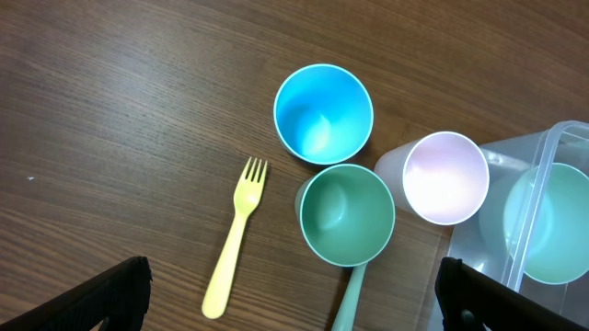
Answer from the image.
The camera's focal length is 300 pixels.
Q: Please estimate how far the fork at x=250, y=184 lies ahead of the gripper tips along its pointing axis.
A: roughly 0.187 m
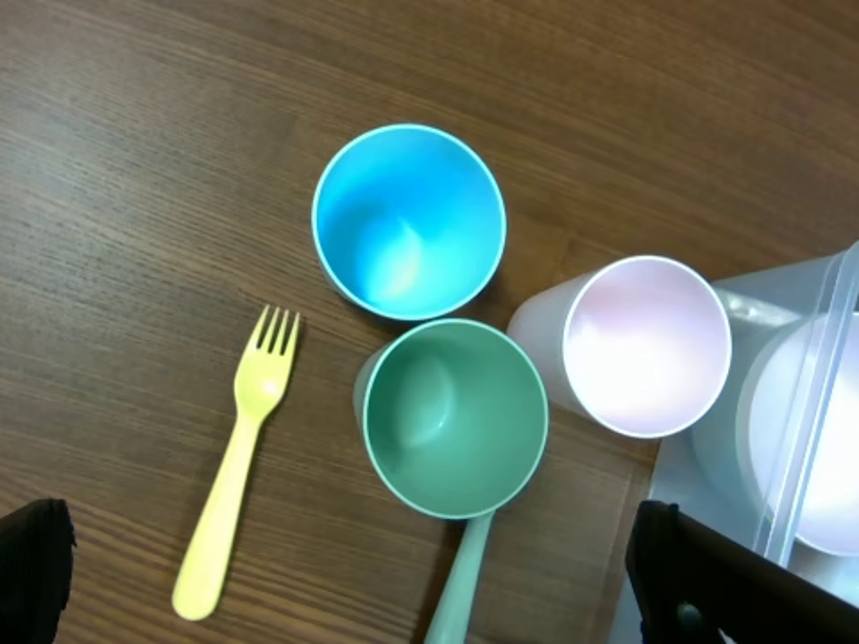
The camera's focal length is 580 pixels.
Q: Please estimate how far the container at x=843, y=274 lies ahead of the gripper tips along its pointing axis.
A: roughly 0.153 m
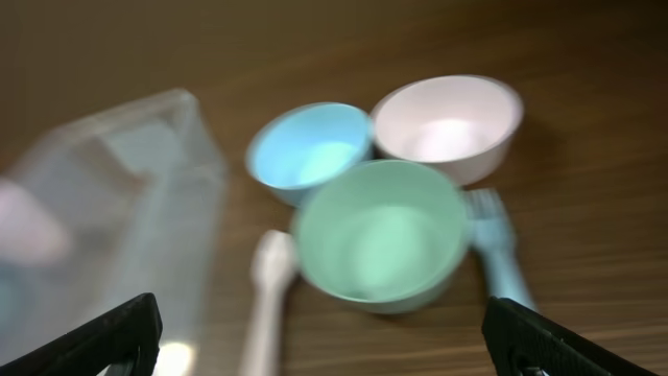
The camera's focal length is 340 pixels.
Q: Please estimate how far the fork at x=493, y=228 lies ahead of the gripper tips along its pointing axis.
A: roughly 0.142 m
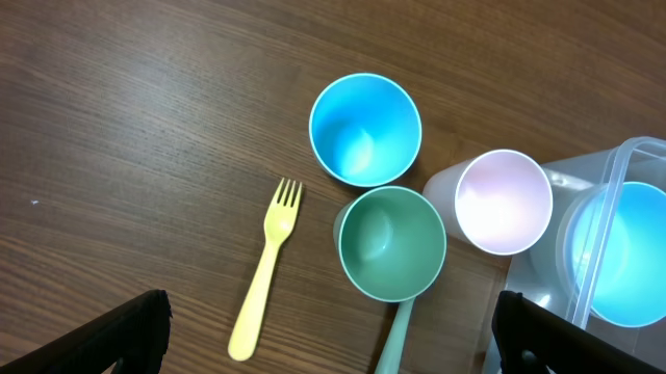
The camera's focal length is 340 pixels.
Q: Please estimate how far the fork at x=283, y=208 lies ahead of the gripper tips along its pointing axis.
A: roughly 0.187 m
